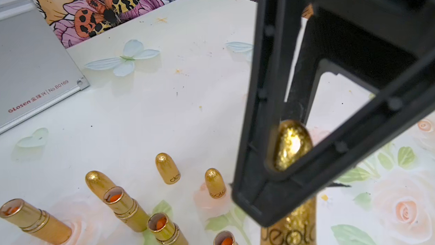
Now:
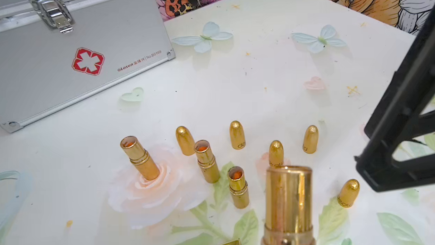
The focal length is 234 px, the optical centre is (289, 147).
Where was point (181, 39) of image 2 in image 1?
[96, 63]
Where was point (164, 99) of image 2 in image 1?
[76, 137]
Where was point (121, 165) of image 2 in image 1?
[15, 233]
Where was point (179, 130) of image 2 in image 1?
[89, 176]
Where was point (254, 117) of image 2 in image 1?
[186, 142]
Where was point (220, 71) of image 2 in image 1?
[145, 95]
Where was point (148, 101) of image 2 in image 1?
[54, 144]
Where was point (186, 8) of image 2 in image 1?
[103, 26]
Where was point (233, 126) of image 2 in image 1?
[159, 159]
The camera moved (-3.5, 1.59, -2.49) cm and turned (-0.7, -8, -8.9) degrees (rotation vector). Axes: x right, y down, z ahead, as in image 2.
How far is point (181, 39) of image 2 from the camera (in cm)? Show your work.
In image 1: (96, 63)
Lens distortion: small, but non-square pixels can throw off triangulation
Depth ≈ 48.5 cm
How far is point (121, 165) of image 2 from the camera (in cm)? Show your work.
In image 1: (15, 233)
Lens distortion: small, but non-square pixels can throw off triangulation
Depth ≈ 30.5 cm
